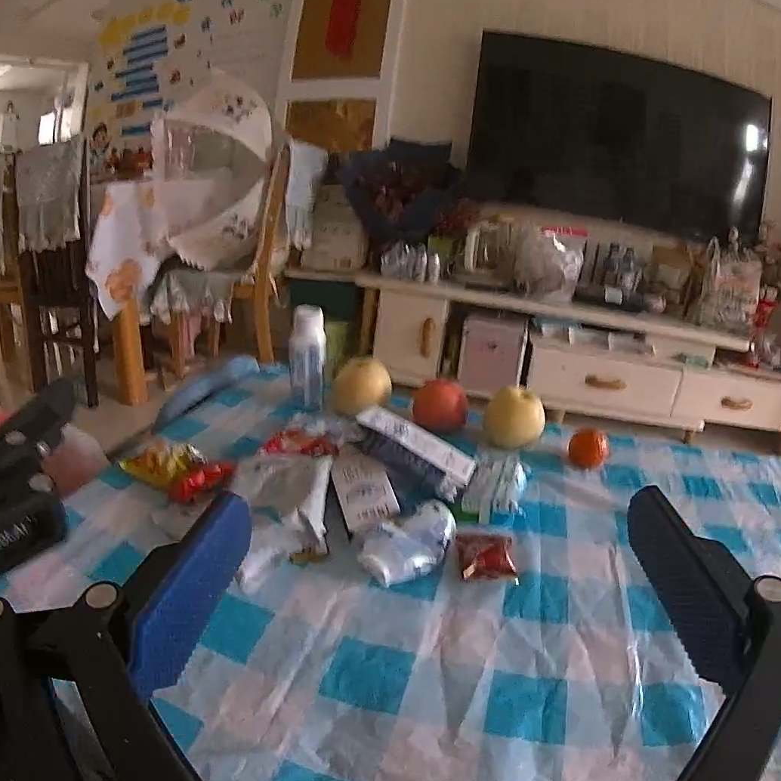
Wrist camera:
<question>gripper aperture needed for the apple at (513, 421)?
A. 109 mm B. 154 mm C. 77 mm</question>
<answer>C. 77 mm</answer>
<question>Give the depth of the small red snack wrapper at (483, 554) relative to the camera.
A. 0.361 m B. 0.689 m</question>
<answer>A. 0.361 m</answer>
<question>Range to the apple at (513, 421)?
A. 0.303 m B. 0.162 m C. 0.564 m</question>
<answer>C. 0.564 m</answer>
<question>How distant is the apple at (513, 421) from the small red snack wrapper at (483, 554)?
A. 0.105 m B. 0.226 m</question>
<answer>B. 0.226 m</answer>
